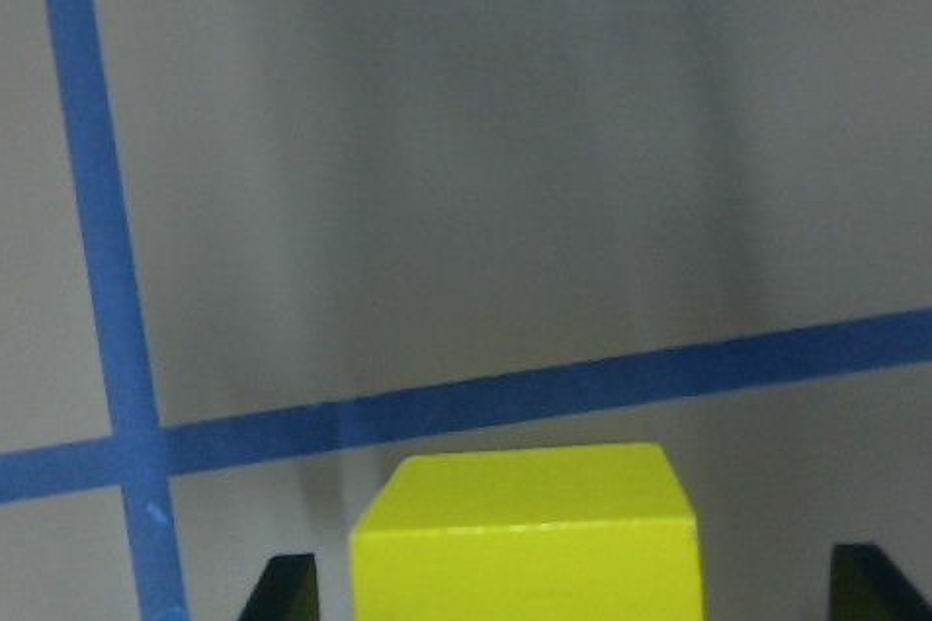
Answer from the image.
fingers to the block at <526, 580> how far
36 millimeters
